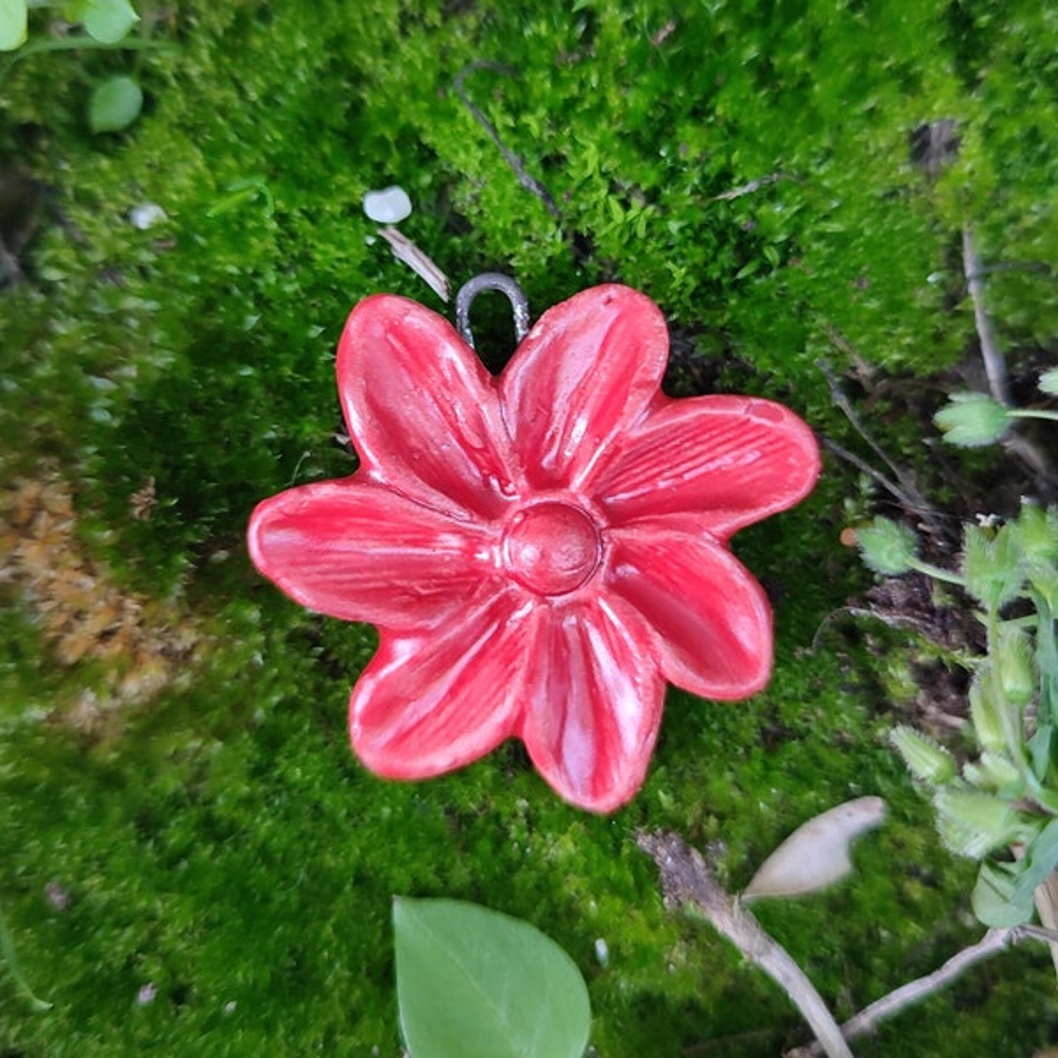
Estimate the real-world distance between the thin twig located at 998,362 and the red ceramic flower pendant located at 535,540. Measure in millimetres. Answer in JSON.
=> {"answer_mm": 43}
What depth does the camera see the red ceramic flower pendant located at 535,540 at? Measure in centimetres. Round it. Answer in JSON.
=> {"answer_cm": 13}
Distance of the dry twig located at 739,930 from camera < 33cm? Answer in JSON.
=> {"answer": true}
